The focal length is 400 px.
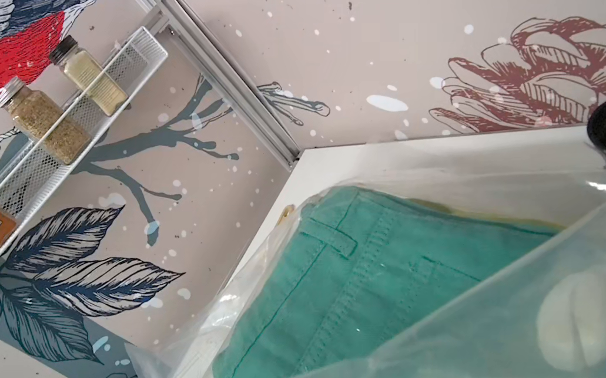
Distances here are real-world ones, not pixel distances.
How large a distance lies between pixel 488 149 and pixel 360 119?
0.741ft

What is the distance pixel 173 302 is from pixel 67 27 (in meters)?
0.474

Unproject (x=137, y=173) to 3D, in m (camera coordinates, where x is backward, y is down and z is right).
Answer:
(-0.661, -0.026, -0.294)

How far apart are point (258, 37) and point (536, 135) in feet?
1.383

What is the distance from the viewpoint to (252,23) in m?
0.647

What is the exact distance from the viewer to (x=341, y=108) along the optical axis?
704 mm

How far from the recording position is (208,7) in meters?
0.661

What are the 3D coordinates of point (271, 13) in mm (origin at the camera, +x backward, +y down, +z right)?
(-612, -256, -52)

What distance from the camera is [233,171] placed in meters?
0.792

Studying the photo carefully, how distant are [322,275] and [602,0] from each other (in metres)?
0.366

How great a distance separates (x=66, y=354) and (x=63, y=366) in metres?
0.018

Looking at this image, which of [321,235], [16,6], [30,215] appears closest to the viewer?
[321,235]

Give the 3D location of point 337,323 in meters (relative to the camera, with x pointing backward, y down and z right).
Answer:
(-0.297, 0.092, 0.023)

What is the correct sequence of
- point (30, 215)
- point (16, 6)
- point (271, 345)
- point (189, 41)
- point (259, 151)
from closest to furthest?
point (271, 345)
point (30, 215)
point (16, 6)
point (189, 41)
point (259, 151)

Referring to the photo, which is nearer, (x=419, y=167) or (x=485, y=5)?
(x=485, y=5)

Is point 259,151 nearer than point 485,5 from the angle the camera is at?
No

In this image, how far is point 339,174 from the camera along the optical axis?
2.247 ft

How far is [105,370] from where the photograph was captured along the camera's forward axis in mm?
628

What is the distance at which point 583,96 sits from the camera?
0.485m

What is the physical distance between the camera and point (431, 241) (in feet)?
0.972

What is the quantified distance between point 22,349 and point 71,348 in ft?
0.229

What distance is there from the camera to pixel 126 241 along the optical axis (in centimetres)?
65.1

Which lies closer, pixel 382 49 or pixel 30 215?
pixel 30 215
